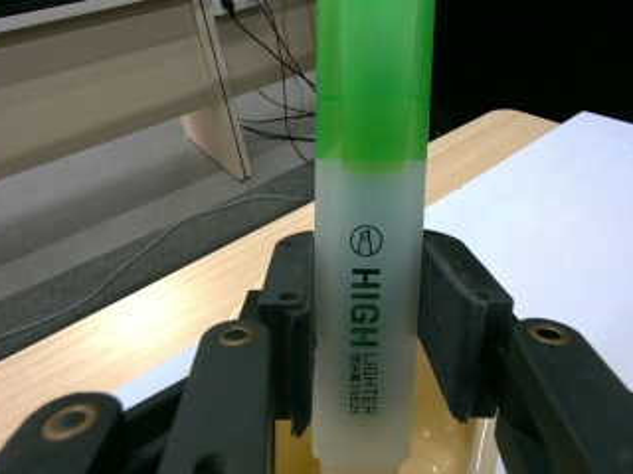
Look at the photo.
spatial distance the highlighter seen at column 370, row 198 to the point at column 378, row 216 - 4 millimeters
spatial distance the point at column 119, row 297 to the point at column 368, row 419 - 1383 millimeters
spatial distance the point at column 410, row 236 to the point at column 341, row 56 - 37 millimeters
spatial distance the point at column 133, row 222 to the point at column 351, row 273 - 1687 millimeters
less depth (the point at column 119, row 297 vs the highlighter seen at column 370, row 198) - the highlighter seen at column 370, row 198
